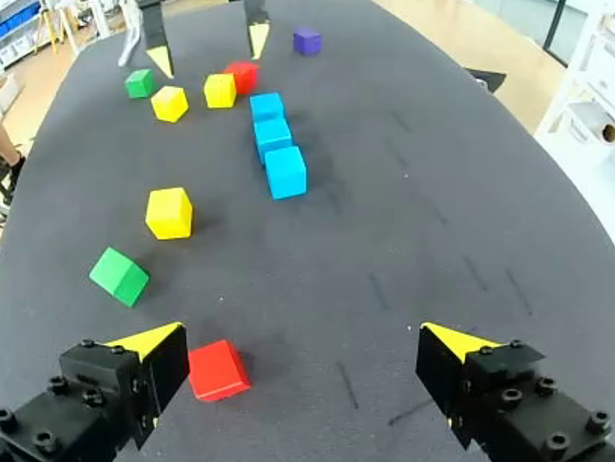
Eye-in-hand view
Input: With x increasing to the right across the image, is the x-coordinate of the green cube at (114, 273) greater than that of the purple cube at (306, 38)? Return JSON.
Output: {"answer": "no"}
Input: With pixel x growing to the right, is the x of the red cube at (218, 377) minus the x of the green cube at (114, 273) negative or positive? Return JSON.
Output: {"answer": "positive"}
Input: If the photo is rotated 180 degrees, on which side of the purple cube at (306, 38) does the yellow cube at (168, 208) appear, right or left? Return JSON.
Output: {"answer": "right"}
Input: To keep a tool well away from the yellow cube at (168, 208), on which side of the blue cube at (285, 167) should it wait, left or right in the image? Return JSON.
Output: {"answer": "right"}
